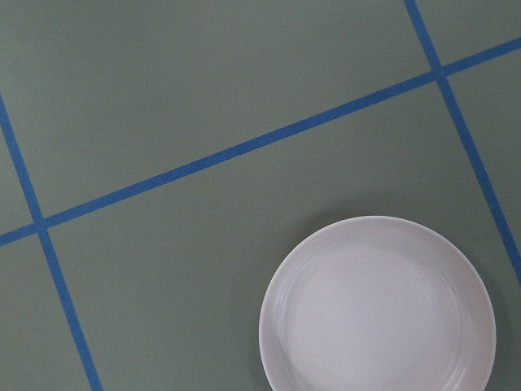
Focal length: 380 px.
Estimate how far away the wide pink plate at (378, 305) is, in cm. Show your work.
Real size ≈ 19.3 cm
Edge pixels: (262, 303), (491, 303)
Size in pixels = 491 - 262 = 229 px
Depth = focal length · real size / size in pixels = 380 · 19.3 / 229 = 32.0 cm
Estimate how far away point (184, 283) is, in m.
0.353
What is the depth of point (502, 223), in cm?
34.5
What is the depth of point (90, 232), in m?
0.357
